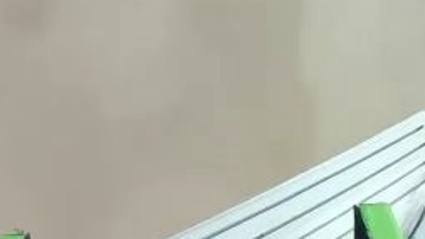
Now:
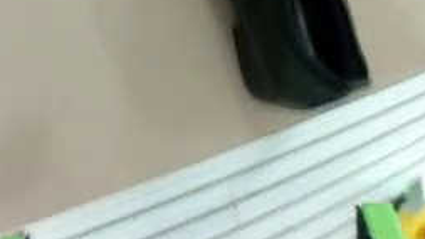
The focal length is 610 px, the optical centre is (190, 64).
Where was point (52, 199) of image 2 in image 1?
out of view
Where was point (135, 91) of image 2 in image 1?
[163, 151]
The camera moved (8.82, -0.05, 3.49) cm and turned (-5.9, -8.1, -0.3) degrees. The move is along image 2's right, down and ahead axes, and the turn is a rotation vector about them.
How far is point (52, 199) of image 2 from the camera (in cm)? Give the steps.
Same point in image 1: out of view, so can't triangulate
Estimated depth ≈ 42.1 cm
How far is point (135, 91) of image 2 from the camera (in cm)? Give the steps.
Same point in image 1: (163, 151)
Lens distortion: small
Corrected for the turn = (163, 151) rotated by (5.9, 8.1, 0.3) degrees = (249, 88)
Disparity in x = 249 - 135 = 114 px
Pixels from centre = 249 - 190 = 59 px
Depth = (focal length · move right - pixels from centre · move ahead) / disparity = (610 · 8.82 - 59 · 3.49) / 114 = (5380.2 - 205.91) / 114 = 5174.29 / 114 = 45.4 cm
